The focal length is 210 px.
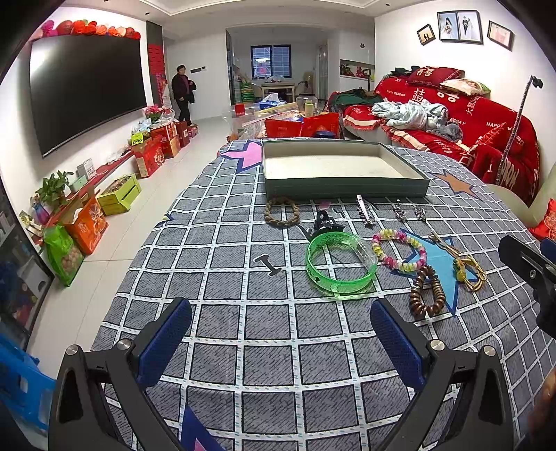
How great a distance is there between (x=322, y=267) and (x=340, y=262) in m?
0.021

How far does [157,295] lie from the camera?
0.190 metres

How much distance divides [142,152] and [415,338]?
92.66 inches

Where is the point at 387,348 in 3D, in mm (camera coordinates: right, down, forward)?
(50, 52, 82)

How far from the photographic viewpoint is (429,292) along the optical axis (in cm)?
17.9

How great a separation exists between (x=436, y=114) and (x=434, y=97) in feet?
1.151

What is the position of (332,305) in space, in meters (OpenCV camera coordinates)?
(0.046, 0.060, 0.180)

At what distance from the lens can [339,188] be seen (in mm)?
304

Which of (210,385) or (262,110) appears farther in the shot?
(262,110)

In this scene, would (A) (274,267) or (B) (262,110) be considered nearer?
(A) (274,267)

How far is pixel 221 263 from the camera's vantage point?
223 millimetres

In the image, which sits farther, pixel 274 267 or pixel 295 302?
pixel 274 267

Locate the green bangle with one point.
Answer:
(342, 264)

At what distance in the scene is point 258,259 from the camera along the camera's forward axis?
0.741ft

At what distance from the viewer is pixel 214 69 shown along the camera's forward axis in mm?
3384

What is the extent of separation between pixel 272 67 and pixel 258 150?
604.1 cm

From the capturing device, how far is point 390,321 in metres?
0.082

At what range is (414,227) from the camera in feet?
0.855
